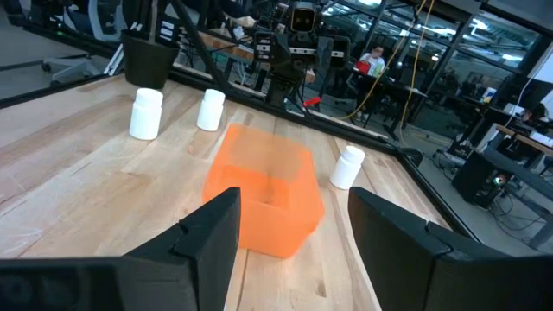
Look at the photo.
Q: What distance separates the basket at (263, 194) from the camera (feet)? Return JSON.
A: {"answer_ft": 1.3}
Q: I'm trying to tell which is farther from the camera, point (483, 199) or point (346, 268). Return JSON.
A: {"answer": "point (483, 199)"}
Q: Now find how far point (346, 268) is from the basket at (263, 194). Give it in feet. Return JSON.
A: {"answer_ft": 0.5}
Q: Compared to point (273, 31), how much farther from the lens is point (543, 113) (feet)? Return JSON.
A: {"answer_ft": 7.8}
Q: i need the depth for point (340, 14)
Give it in feet. Return JSON.
A: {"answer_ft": 12.3}
Q: Point (400, 68) and point (88, 229): which is further from the camera? Return JSON.
A: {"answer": "point (400, 68)"}
Q: I'd like to know the distance between point (483, 199) and point (88, 229). Give it in feet. Return JSON.
A: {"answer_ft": 11.0}
Q: how far away is point (273, 31) from point (340, 14)
Give it in feet. Return JSON.
A: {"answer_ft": 12.2}
